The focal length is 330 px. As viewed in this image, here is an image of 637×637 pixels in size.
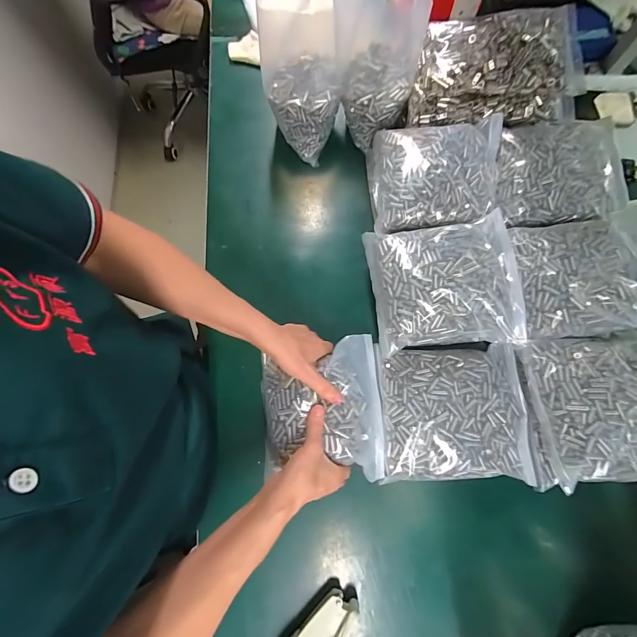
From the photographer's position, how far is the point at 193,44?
1.064 meters

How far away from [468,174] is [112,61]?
130.9cm

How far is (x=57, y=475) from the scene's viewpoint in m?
0.161

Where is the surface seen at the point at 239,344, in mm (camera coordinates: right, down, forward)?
(-121, 38, 512)

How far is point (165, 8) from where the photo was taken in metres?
0.996

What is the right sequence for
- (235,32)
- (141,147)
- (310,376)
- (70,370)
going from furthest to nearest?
(141,147), (235,32), (310,376), (70,370)

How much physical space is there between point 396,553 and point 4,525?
0.460 metres

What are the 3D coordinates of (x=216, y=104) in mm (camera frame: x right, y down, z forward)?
(-205, -432, 659)

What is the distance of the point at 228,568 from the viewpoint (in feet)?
0.991

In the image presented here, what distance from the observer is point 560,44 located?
471 millimetres

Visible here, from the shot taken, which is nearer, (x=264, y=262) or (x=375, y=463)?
(x=375, y=463)

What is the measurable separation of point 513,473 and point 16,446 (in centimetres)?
51.3

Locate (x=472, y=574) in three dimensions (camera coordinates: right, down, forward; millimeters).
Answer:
(204, 337, 455)

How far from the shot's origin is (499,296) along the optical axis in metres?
0.454

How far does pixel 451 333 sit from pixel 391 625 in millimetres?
372

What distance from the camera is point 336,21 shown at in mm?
479

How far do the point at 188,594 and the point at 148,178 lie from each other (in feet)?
5.455

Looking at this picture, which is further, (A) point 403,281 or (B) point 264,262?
(B) point 264,262

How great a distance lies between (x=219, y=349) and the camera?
51.1cm

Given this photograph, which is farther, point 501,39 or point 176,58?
point 176,58

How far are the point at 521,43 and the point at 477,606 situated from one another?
0.768 m

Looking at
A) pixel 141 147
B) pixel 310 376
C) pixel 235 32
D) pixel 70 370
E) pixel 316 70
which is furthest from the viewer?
pixel 141 147

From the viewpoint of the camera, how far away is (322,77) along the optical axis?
21.05 inches
